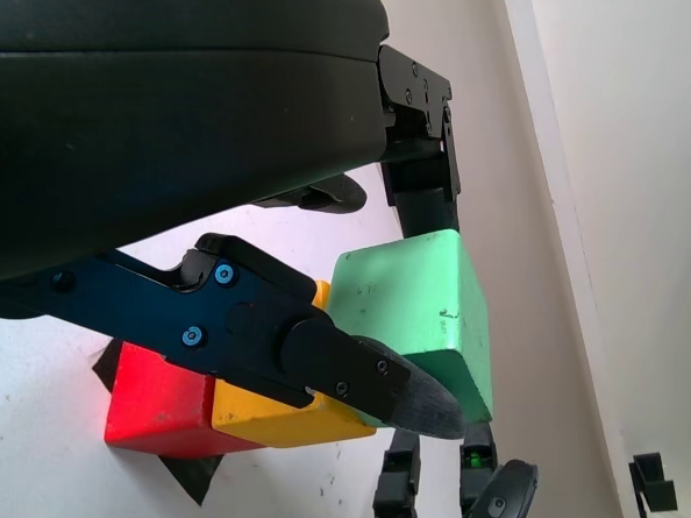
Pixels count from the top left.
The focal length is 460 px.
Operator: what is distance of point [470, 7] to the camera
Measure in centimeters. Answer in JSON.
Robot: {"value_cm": 48.2}
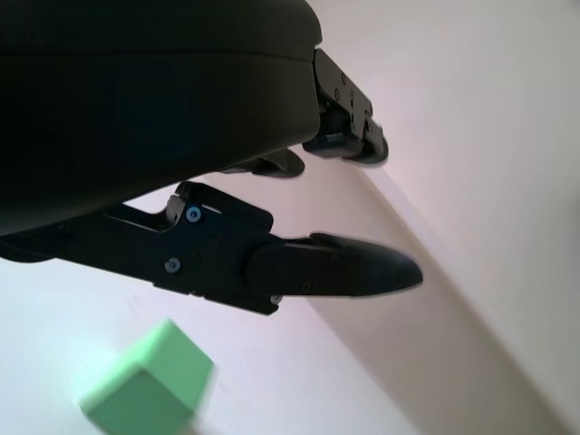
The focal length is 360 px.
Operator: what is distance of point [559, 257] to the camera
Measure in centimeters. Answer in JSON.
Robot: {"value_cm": 46.9}
